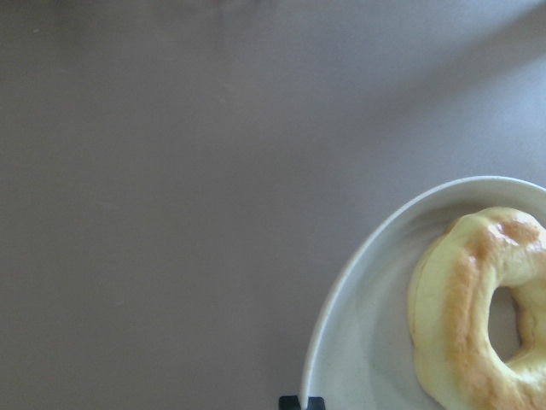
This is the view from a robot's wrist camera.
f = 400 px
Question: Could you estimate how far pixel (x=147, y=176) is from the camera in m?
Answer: approximately 0.217 meters

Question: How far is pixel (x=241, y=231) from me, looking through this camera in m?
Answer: approximately 0.233 meters

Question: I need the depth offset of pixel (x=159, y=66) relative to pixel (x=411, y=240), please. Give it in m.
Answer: approximately 0.039 meters

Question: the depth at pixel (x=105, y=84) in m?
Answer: approximately 0.213 meters

